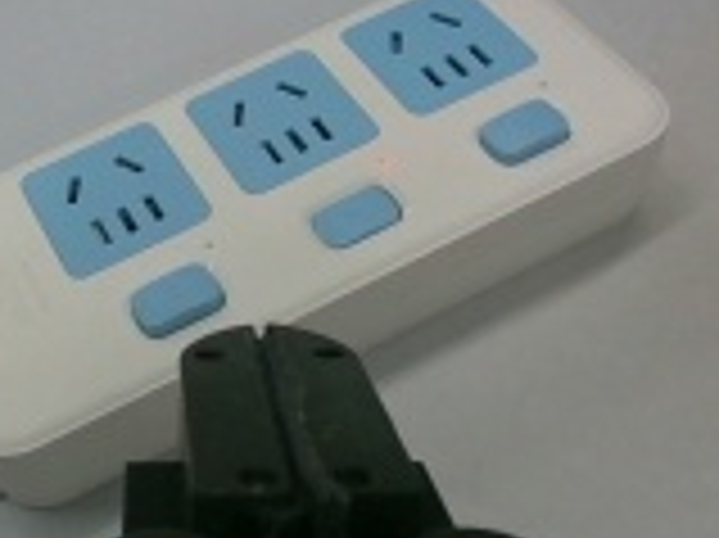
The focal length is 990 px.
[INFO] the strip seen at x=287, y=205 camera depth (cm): 21
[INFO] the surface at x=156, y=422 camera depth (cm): 20
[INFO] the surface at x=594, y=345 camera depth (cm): 23
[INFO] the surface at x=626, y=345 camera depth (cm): 23
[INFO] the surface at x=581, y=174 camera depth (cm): 22
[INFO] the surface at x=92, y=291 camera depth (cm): 20
